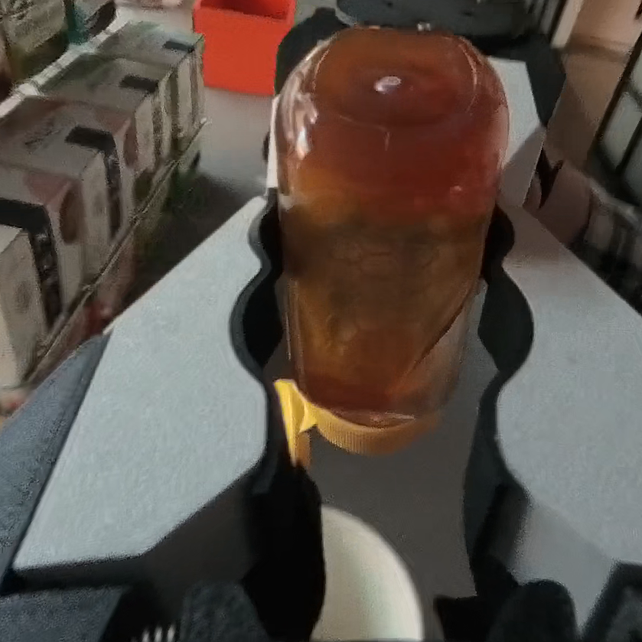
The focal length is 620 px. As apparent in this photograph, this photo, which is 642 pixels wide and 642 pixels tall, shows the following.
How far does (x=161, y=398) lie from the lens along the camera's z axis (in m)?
0.085

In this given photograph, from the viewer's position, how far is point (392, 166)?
10.3 cm

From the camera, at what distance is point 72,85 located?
17.67 inches

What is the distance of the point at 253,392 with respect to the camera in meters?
0.084

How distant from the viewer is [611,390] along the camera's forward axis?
0.080 meters

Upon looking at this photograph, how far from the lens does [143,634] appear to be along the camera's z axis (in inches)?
2.75

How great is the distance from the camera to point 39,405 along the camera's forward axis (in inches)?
3.39
